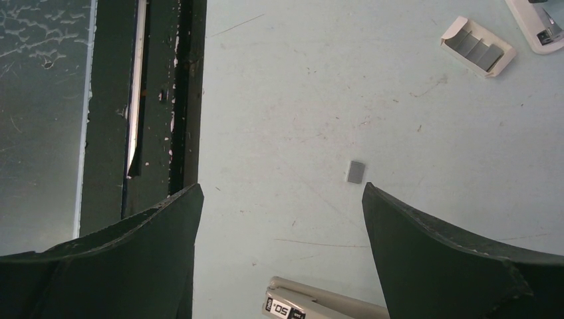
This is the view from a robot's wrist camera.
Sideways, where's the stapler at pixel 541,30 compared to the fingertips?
Maybe 10.0 in right.
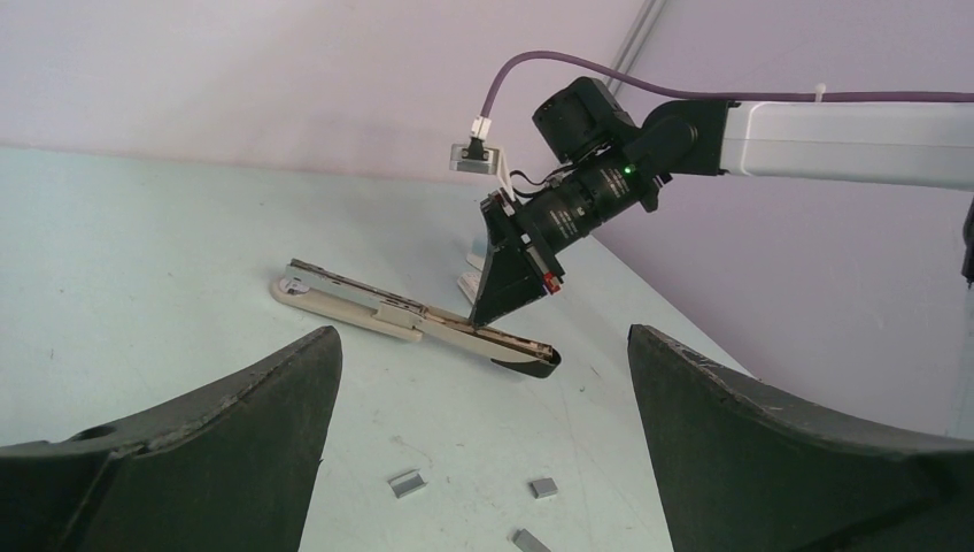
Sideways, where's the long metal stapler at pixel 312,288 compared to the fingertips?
Maybe 6.6 in left.
